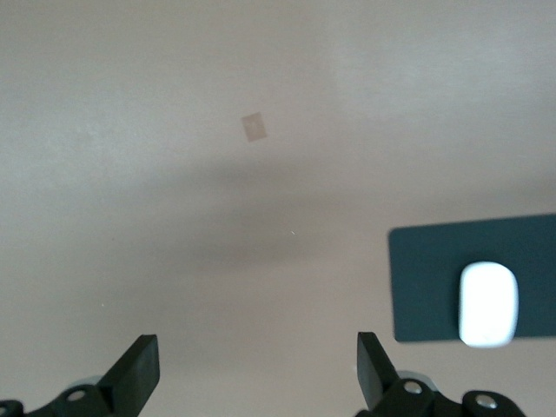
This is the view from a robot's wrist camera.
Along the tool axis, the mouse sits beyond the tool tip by 0.23 m.
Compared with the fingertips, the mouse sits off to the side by 0.26 m right.
